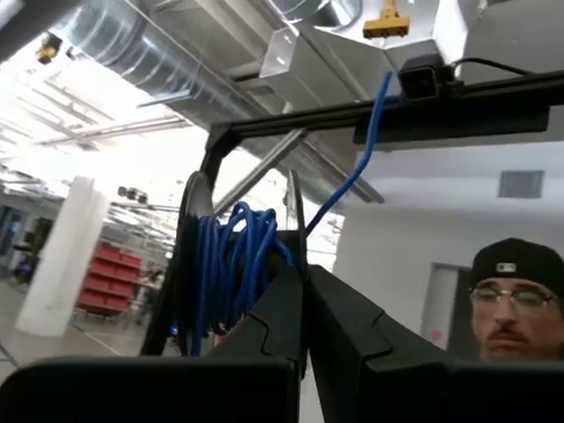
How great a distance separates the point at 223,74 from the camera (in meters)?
2.923

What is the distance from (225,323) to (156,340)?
636mm

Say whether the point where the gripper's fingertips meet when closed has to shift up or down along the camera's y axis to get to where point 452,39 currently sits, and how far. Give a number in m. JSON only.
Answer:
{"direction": "up", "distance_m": 0.761}

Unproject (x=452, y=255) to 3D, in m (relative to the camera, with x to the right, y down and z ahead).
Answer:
(1.434, 0.372, 3.256)

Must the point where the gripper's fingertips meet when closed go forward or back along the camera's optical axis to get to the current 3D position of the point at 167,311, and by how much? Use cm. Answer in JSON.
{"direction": "forward", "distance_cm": 58.3}

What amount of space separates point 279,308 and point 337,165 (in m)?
3.444

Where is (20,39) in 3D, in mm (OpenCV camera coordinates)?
(-1227, -809, 1713)

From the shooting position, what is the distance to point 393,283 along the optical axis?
11.409 ft

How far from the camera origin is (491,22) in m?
2.068

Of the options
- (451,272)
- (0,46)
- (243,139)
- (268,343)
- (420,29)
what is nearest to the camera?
(268,343)

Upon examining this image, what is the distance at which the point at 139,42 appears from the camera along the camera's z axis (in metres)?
2.341

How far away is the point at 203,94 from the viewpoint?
109.57 inches

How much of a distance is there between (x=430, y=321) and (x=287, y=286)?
3.558 m

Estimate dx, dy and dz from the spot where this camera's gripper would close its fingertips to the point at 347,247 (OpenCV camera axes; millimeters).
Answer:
(642, 339, 3727)

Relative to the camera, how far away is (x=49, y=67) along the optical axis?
310.0 cm

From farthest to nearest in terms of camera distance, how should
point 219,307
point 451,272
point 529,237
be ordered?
point 451,272
point 529,237
point 219,307

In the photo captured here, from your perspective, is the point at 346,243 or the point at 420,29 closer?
the point at 420,29

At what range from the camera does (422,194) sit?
3561mm

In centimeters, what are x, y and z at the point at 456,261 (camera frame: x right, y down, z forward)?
(144.9, 41.7, 322.5)

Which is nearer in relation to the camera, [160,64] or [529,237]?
[160,64]

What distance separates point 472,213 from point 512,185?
365 mm

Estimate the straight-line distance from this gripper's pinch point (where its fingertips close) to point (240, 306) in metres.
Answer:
0.019

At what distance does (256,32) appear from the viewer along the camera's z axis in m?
2.288

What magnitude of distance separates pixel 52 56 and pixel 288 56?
2.172 metres

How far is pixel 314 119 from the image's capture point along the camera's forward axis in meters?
0.632

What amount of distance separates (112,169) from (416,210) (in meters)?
3.683

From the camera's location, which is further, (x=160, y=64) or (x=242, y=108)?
(x=242, y=108)
